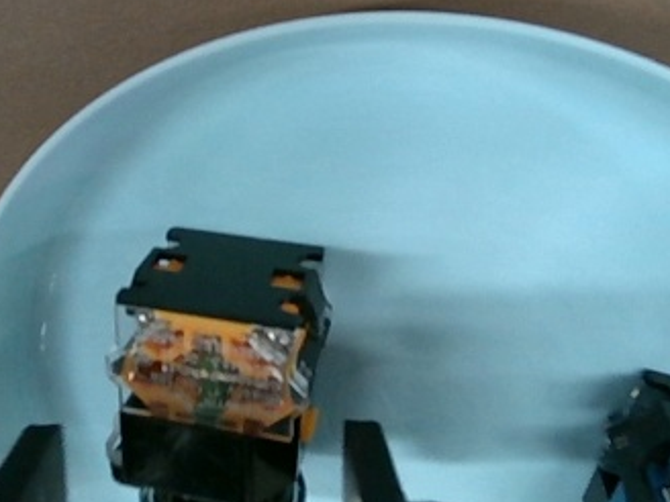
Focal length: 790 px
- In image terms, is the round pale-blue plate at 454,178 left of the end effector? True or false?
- False
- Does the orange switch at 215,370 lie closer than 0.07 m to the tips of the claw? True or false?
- True
